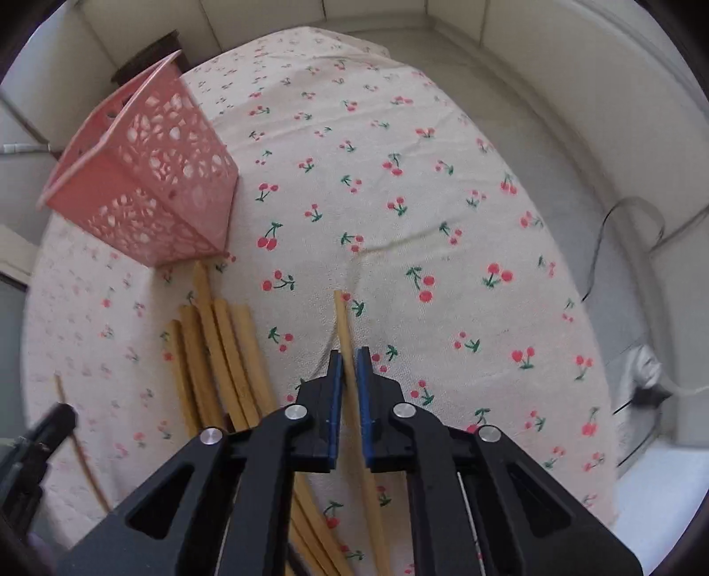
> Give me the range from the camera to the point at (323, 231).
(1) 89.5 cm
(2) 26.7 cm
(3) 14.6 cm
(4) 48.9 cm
3
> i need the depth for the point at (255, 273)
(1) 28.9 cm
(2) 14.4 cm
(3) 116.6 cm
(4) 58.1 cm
2
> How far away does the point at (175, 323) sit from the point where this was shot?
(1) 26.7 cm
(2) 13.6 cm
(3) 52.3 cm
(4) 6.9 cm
2
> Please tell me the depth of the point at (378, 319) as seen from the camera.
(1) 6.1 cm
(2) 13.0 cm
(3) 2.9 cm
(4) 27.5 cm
2
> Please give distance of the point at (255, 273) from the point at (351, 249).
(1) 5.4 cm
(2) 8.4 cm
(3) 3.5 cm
1
